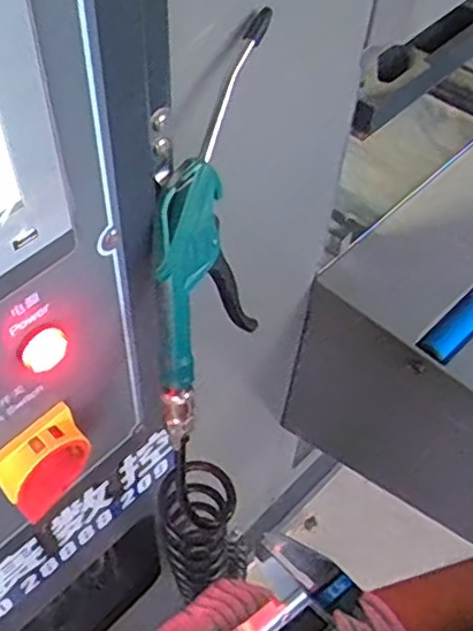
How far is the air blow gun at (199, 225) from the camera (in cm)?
46.1
